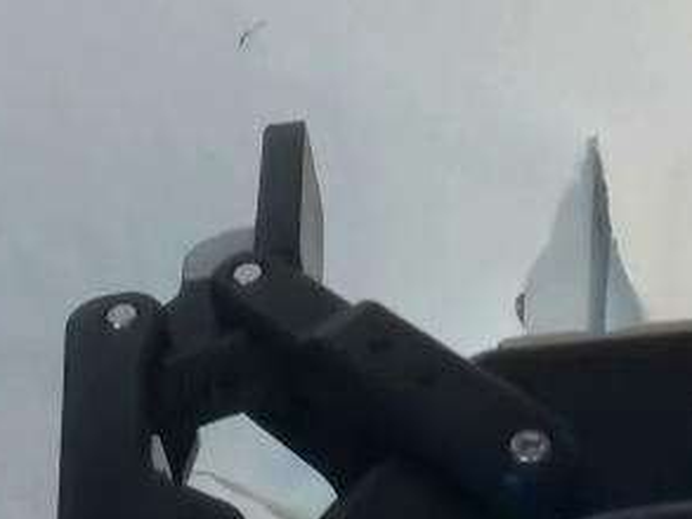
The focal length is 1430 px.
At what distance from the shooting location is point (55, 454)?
2.604 ft

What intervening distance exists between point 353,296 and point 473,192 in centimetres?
8.6

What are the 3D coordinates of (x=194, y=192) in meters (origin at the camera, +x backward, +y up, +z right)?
(-0.668, 0.031, -0.070)

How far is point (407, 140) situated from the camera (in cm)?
63.7

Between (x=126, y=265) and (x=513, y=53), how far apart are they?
0.722ft

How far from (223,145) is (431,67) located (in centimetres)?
10.3

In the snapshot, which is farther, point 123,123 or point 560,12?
point 123,123

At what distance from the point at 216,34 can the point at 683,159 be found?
0.690 ft

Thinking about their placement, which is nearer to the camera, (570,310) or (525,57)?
(525,57)

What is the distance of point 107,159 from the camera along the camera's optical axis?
66.0 cm

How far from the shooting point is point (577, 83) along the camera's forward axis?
61.1 centimetres

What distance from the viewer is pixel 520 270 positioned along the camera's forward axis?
2.226 feet

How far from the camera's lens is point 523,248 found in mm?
670

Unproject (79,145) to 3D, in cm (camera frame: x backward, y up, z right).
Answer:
(-65.5, 5.1, -12.0)

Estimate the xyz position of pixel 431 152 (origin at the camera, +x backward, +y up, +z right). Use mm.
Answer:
(-640, 48, 38)

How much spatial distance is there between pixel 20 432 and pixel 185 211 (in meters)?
0.191

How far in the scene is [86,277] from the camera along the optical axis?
27.88 inches

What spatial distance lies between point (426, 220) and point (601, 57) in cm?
11.4

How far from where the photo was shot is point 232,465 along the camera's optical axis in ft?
2.585

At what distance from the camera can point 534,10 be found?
59.1 cm

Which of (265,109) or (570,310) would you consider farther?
(570,310)
